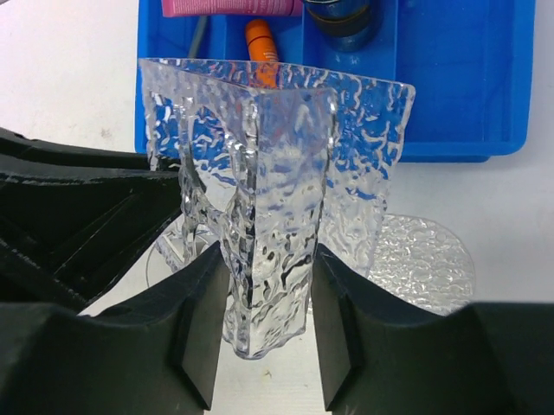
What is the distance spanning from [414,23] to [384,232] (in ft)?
0.691

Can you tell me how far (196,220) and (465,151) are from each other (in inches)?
8.14

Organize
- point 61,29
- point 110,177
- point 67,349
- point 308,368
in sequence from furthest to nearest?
point 61,29 → point 308,368 → point 110,177 → point 67,349

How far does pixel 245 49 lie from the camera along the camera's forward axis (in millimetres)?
382

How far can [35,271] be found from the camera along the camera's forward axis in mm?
135

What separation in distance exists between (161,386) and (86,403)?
25mm

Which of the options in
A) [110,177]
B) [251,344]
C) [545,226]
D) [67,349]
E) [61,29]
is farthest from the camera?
[61,29]

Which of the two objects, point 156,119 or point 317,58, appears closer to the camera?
point 156,119

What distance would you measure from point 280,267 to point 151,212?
3.23 inches

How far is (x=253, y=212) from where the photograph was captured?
103 mm

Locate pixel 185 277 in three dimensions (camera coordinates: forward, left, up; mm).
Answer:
(99, 26, -21)

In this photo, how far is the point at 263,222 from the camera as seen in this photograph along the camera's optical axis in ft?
0.347

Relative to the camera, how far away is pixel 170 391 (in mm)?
68

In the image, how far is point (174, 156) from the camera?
171 mm

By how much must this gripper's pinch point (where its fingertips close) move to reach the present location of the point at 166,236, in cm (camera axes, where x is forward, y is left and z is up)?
(3.6, 5.6, 0.2)

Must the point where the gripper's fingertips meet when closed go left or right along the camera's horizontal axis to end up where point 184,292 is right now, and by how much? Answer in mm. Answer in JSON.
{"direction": "left", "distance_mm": 20}

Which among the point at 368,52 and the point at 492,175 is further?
the point at 368,52

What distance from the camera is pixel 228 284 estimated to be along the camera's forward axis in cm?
13.2

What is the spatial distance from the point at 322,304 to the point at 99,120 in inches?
18.99

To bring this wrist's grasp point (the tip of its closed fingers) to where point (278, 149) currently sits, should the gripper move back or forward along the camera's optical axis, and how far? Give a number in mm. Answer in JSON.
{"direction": "back", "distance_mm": 53}

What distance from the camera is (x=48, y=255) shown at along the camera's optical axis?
0.144 meters

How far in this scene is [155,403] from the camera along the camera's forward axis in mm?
63

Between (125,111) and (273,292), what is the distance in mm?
429

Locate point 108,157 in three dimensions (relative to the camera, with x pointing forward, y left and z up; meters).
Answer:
(0.169, 0.083, 0.024)

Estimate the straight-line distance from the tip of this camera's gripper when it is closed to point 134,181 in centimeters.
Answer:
7.0

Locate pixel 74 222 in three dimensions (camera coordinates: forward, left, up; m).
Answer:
(0.148, 0.088, -0.007)

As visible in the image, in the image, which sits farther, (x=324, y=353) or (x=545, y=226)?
(x=545, y=226)
